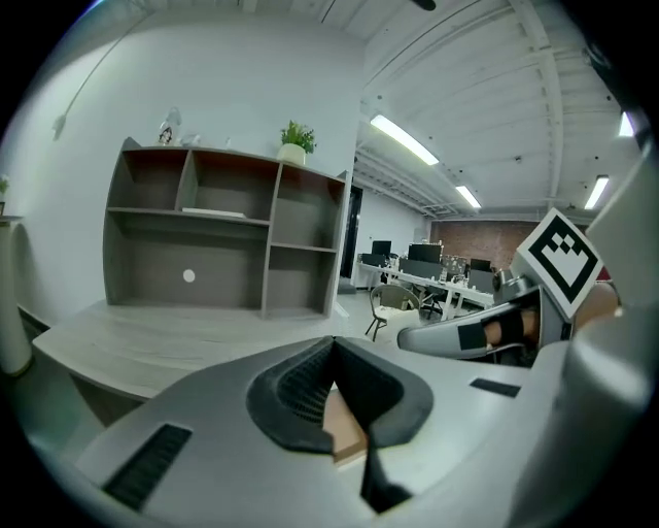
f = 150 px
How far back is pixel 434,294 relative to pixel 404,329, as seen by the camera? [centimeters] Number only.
224.6
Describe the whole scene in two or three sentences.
A grey gripper with dark jaws fills the foreground, facing a light-topped desk with a mostly empty grey shelf unit that has a green potted plant on top. To the right, a black-and-white marker is attached to a device near a person's arm. Behind it is an office with desks, monitors, a chair, a brick wall and bright ceiling lights.
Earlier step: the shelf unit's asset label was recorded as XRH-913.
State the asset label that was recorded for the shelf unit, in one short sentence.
The recorded asset label is XRH-913.
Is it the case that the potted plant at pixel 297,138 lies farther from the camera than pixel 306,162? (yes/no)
no
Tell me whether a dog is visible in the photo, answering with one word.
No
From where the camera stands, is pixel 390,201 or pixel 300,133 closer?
pixel 300,133
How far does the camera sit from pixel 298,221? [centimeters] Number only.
61.7
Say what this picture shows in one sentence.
A wide-angle view from a gripper shows a desk with a grey shelf unit against a white wall, with an open office area in the background.
